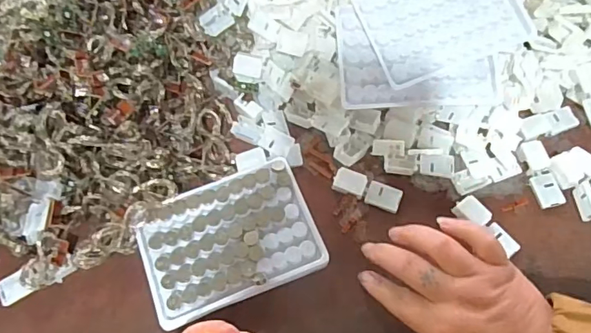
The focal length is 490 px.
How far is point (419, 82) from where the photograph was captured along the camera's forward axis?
39.4 cm

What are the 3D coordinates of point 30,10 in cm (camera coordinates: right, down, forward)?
(-21.0, -12.3, 38.8)

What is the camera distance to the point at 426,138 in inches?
15.97

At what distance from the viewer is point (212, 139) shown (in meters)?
0.41

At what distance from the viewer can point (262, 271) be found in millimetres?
363

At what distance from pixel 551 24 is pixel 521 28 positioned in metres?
0.06

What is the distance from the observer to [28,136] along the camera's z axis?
0.38 meters

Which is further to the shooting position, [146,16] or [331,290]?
[146,16]

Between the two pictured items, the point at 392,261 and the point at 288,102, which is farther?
the point at 288,102

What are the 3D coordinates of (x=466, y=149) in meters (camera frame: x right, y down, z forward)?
(0.141, -0.014, 0.403)

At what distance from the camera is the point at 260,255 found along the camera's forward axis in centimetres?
37.0

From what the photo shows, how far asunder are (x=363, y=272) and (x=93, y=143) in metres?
0.23

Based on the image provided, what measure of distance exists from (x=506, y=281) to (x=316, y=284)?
0.14 meters

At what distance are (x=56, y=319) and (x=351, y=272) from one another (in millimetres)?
227

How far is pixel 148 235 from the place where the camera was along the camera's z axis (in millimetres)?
376

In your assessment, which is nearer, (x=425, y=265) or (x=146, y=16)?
(x=425, y=265)

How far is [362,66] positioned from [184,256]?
0.21 m

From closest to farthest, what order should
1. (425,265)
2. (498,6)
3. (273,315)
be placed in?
1. (425,265)
2. (273,315)
3. (498,6)

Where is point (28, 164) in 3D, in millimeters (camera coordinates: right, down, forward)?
(-209, -1, 383)

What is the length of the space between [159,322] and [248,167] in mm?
134

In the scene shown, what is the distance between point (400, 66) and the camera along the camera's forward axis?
1.308ft

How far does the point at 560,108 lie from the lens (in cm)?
42.3

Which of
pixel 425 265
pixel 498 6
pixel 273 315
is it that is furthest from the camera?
pixel 498 6
